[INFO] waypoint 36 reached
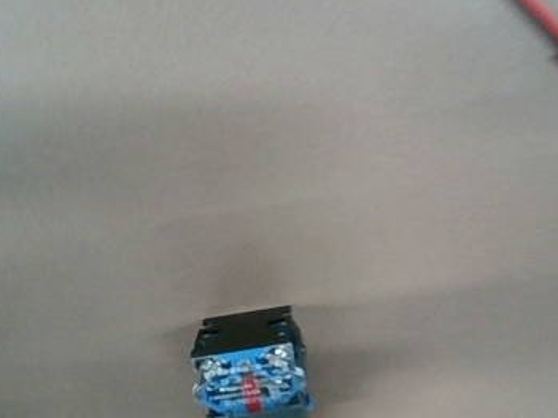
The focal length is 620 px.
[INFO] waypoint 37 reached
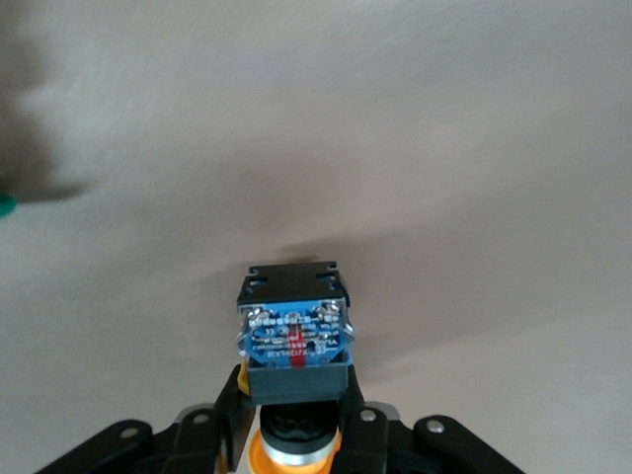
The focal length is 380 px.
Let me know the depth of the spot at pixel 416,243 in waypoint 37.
Estimated at 158 millimetres.
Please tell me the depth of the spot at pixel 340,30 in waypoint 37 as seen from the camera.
It's 125 millimetres away.
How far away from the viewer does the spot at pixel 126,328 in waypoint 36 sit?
Roughly 224 millimetres from the viewpoint.
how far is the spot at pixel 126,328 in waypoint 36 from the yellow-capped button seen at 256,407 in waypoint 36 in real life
Estimated: 58 millimetres.
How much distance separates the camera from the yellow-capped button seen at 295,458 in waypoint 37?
Depth: 124 millimetres.
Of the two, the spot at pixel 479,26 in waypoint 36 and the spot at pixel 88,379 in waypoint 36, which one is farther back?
The spot at pixel 88,379 in waypoint 36 lies farther out.
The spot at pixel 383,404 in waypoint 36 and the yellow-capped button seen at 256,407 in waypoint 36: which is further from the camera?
The spot at pixel 383,404 in waypoint 36, by depth.
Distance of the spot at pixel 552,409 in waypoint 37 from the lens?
Around 203 millimetres.
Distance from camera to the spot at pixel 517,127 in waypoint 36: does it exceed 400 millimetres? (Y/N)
N
